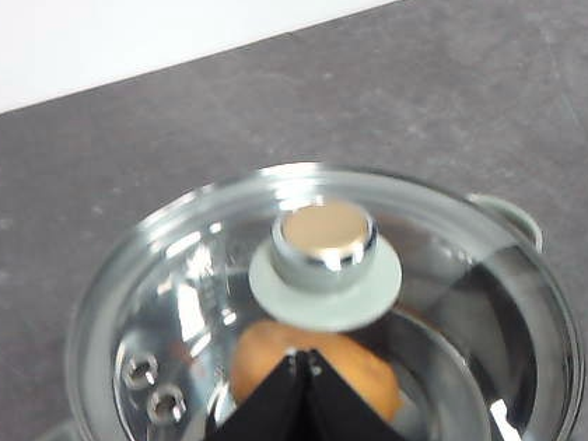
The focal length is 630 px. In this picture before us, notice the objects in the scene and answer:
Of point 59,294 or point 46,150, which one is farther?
point 46,150

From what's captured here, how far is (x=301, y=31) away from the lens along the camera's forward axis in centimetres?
86.6

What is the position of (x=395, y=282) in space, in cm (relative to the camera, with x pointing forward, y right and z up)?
(27.8, 4.5, -2.7)

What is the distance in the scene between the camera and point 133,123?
0.708 meters

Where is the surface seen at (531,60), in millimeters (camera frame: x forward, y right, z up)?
(778, 288, 194)

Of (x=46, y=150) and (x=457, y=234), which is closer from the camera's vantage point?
(x=457, y=234)

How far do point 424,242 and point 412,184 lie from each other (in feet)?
0.120

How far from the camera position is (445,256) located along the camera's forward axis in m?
0.379

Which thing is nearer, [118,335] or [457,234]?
[118,335]

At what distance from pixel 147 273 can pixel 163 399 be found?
0.230 feet

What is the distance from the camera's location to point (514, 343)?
0.338m

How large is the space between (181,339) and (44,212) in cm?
30.4

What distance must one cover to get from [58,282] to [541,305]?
0.383 meters

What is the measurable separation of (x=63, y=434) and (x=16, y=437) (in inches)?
6.55

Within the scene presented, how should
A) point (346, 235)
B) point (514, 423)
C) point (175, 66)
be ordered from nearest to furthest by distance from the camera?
point (346, 235) → point (514, 423) → point (175, 66)

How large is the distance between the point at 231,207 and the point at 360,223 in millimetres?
127

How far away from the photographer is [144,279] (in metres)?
0.348

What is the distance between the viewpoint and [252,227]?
387 mm

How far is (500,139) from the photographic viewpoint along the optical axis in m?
0.656

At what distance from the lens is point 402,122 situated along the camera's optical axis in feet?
2.259

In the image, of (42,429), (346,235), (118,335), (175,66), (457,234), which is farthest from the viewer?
(175,66)

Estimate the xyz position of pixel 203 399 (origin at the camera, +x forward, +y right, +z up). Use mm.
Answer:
(362, -52, -103)

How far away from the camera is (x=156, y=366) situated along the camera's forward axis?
335mm
